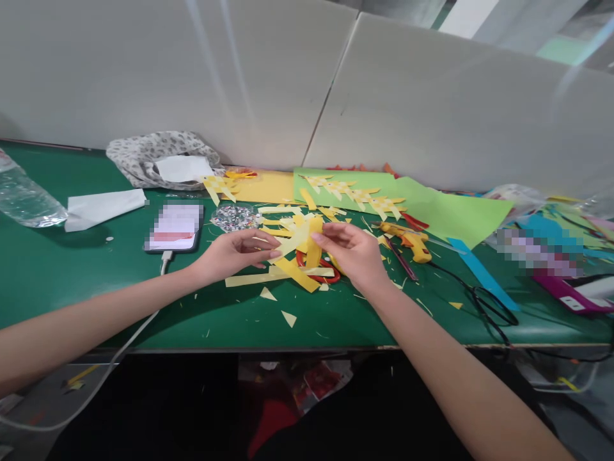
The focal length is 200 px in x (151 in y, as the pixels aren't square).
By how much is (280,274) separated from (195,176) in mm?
347

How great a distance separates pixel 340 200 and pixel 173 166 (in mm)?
413

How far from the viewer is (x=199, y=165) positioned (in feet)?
1.51

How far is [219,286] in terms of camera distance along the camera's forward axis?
0.28 meters

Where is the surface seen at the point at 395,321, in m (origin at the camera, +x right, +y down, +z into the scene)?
(0.097, 0.135, 0.245)

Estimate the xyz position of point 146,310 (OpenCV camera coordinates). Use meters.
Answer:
(-0.176, 0.116, 0.197)

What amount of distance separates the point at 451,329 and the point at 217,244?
0.38 meters

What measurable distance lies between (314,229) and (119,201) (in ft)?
1.30

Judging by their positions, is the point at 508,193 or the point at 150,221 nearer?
the point at 150,221

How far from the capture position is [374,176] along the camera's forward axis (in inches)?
25.49

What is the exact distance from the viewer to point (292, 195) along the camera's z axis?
20.13 inches

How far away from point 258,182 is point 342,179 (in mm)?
251

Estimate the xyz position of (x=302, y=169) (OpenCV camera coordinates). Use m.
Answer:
(-0.016, -0.244, 0.608)

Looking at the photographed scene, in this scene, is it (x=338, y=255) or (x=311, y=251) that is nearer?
(x=338, y=255)

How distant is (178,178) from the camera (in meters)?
0.39

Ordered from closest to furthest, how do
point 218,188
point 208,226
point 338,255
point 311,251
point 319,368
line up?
point 338,255 < point 311,251 < point 208,226 < point 218,188 < point 319,368

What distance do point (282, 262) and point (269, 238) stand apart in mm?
51

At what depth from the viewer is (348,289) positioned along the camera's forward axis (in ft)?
1.09

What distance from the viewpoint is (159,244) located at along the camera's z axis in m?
0.29

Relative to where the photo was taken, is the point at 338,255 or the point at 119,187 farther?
the point at 119,187

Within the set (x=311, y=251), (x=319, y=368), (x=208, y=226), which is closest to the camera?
(x=311, y=251)

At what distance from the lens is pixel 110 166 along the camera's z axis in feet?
1.71

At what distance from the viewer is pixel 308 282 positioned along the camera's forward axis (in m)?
0.30
